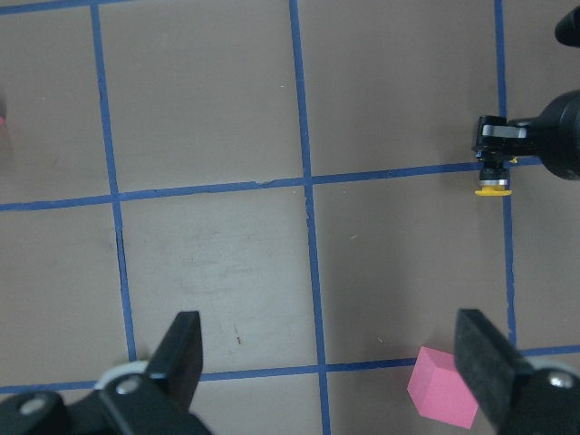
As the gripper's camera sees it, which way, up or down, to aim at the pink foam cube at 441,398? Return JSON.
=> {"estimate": "down"}
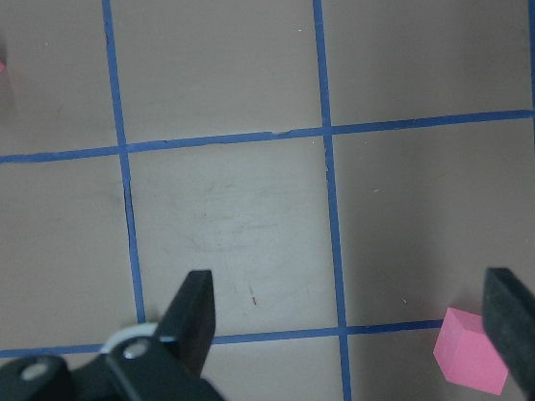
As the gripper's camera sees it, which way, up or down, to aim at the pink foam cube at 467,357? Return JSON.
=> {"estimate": "down"}
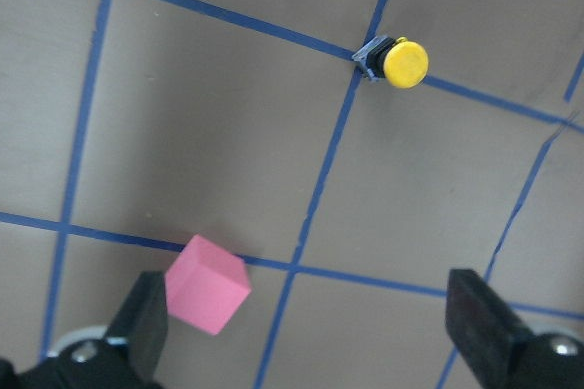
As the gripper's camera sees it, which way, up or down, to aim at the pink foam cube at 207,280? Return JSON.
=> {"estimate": "down"}
